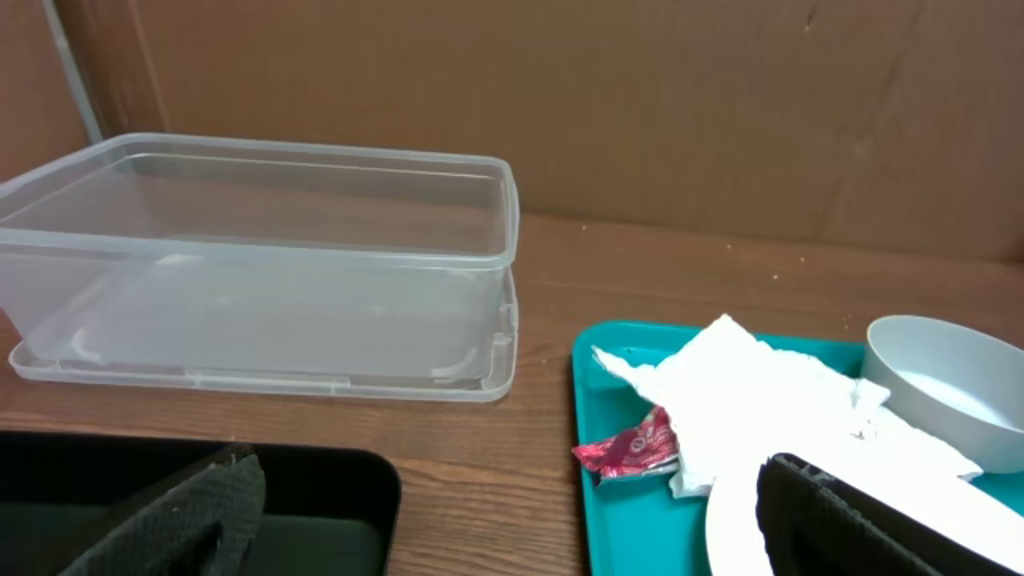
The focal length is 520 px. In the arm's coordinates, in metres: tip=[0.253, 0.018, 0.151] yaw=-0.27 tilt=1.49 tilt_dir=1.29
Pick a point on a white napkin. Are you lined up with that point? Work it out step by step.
White napkin: at (752, 397)
Going straight down, the gripper lands: below the image
Error right in the image: about 0.168 m
Error up in the image: about 0.187 m
Image right, in the arm's axes = (cos(yaw), sin(yaw)) = (cos(-0.27), sin(-0.27)) = (0.964, -0.267)
Image up, in the arm's axes = (-sin(yaw), cos(yaw)) = (0.267, 0.964)
Move = error right * image right + error up * image up = 0.168 * (0.964, -0.267) + 0.187 * (0.267, 0.964) = (0.212, 0.135) m
Goal = tip + move = (0.253, 0.018) + (0.212, 0.135) = (0.465, 0.153) m
Length of the move = sqrt(0.212^2 + 0.135^2) = 0.251 m
Lined up (within 0.02 m)? 0.251 >= 0.02, so no
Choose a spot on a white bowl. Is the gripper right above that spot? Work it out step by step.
White bowl: at (951, 370)
Going straight down, the gripper lands: below the image
Error right in the image: about 0.338 m
Error up in the image: about 0.231 m
Image right, in the arm's axes = (cos(yaw), sin(yaw)) = (cos(-0.27), sin(-0.27)) = (0.964, -0.267)
Image up, in the arm's axes = (-sin(yaw), cos(yaw)) = (0.267, 0.964)
Move = error right * image right + error up * image up = 0.338 * (0.964, -0.267) + 0.231 * (0.267, 0.964) = (0.388, 0.132) m
Goal = tip + move = (0.253, 0.018) + (0.388, 0.132) = (0.641, 0.150) m
Length of the move = sqrt(0.388^2 + 0.132^2) = 0.410 m
Lined up (within 0.02 m)? 0.410 >= 0.02, so no
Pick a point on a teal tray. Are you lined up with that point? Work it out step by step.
Teal tray: at (645, 527)
Going straight down, the gripper lands: below the image
Error right in the image: about 0.085 m
Error up in the image: about 0.103 m
Image right, in the arm's axes = (cos(yaw), sin(yaw)) = (cos(-0.27), sin(-0.27)) = (0.964, -0.267)
Image up, in the arm's axes = (-sin(yaw), cos(yaw)) = (0.267, 0.964)
Move = error right * image right + error up * image up = 0.085 * (0.964, -0.267) + 0.103 * (0.267, 0.964) = (0.109, 0.077) m
Goal = tip + move = (0.253, 0.018) + (0.109, 0.077) = (0.362, 0.095) m
Length of the move = sqrt(0.109^2 + 0.077^2) = 0.133 m
Lined up (within 0.02 m)? 0.133 >= 0.02, so no
